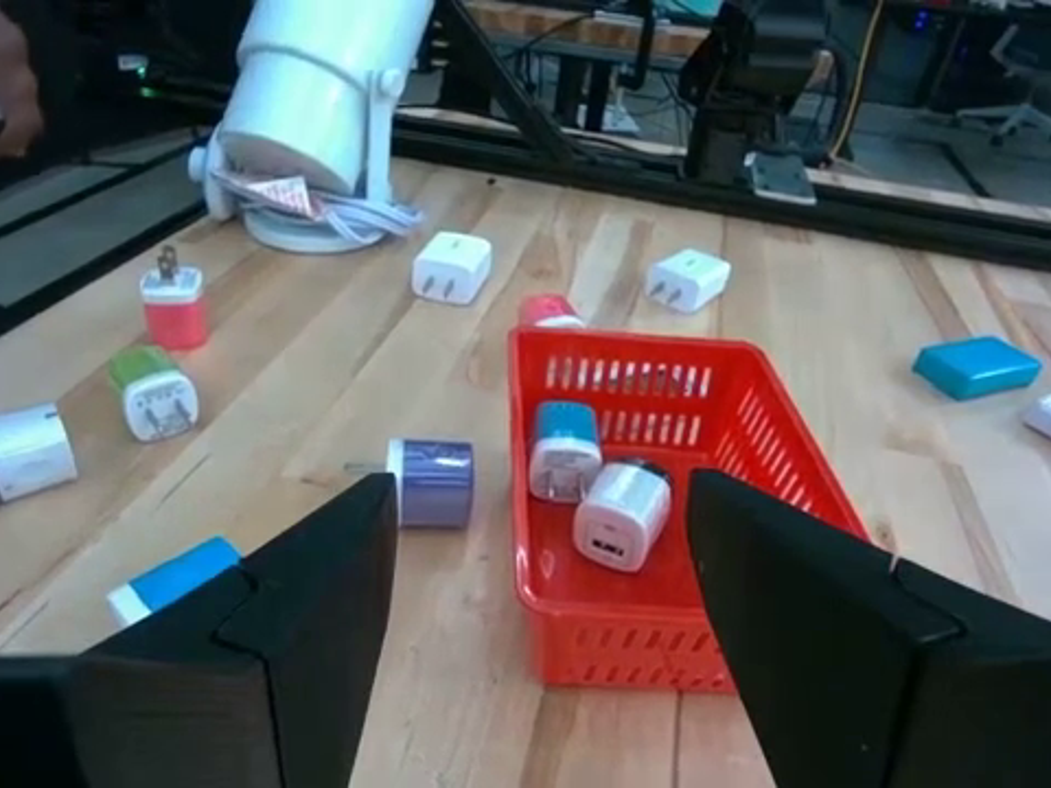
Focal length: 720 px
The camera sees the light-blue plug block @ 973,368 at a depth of 40 cm.
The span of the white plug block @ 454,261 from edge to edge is 4 cm.
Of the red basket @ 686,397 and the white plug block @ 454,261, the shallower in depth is the red basket.
